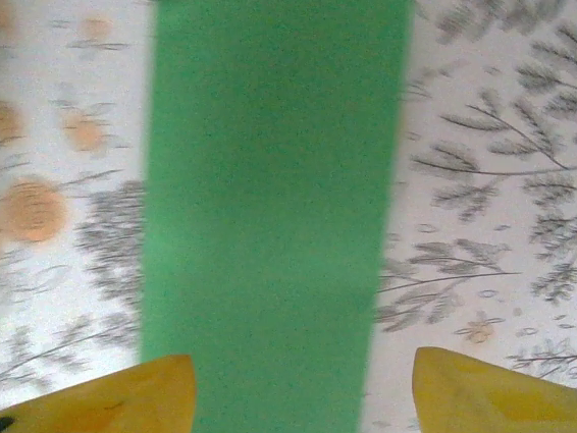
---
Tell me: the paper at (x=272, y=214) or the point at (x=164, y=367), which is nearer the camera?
point at (x=164, y=367)
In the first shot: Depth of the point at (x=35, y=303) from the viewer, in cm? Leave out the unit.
18.1
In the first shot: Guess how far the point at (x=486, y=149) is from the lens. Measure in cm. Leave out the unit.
15.2
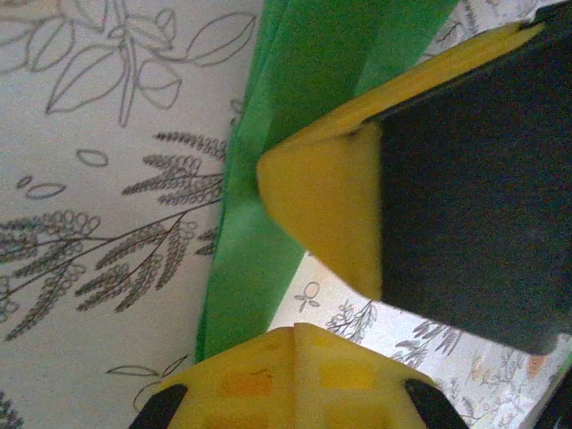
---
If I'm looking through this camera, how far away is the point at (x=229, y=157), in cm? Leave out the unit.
8.6
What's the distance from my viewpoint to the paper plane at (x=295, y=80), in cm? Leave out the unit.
9.1
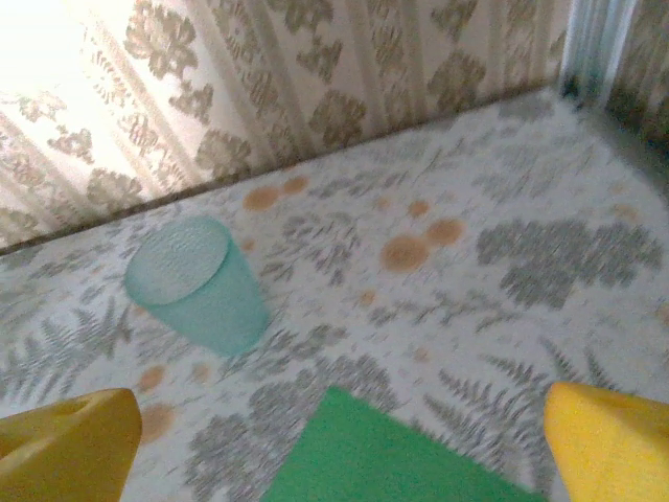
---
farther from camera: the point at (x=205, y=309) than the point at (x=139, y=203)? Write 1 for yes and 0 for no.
0
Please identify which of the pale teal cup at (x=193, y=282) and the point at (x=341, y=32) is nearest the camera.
pale teal cup at (x=193, y=282)
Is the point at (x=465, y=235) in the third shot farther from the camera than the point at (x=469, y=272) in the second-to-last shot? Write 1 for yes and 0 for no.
1
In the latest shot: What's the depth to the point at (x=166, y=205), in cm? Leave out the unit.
48.7
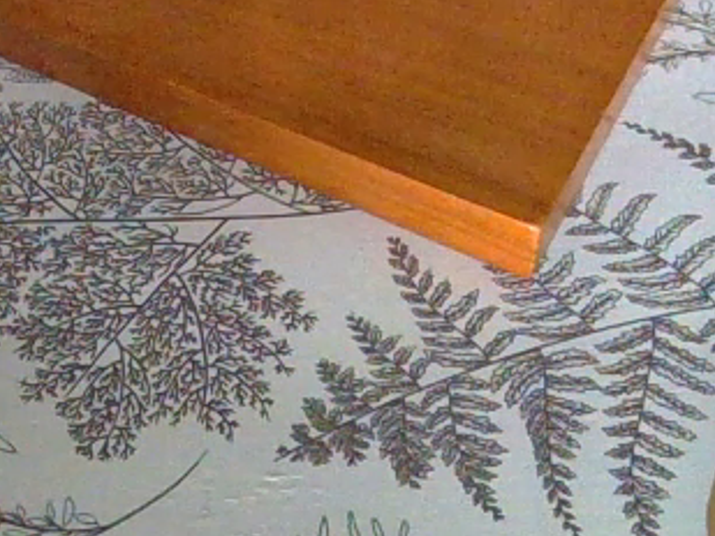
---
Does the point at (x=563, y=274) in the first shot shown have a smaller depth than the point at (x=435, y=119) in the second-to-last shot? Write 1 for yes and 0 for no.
1
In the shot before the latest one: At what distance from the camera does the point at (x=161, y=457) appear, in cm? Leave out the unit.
29.2
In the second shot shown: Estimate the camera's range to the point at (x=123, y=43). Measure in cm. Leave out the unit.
6.8
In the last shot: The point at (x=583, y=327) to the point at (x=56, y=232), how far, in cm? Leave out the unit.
11.7
